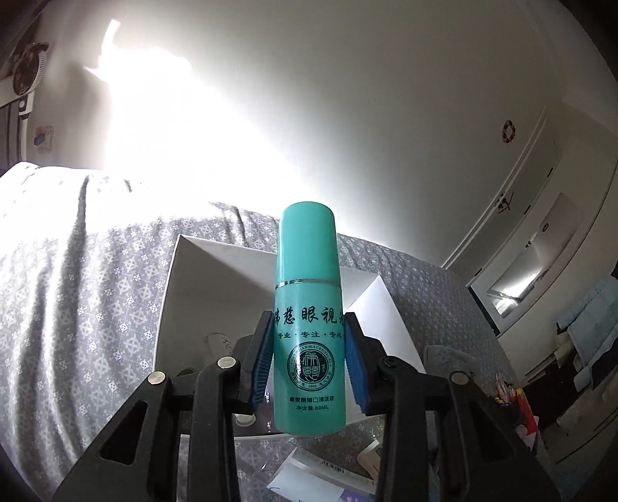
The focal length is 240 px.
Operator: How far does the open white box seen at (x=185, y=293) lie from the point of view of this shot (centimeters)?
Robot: Approximately 30.1 cm
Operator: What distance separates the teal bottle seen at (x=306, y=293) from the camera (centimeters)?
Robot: Approximately 10.9 cm
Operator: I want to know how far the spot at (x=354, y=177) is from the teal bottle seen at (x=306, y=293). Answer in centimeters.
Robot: Approximately 105.2 cm
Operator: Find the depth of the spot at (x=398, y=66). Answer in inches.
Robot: Approximately 27.3 in
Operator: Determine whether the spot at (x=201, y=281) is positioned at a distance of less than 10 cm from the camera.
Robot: No
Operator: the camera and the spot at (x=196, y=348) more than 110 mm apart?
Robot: Yes
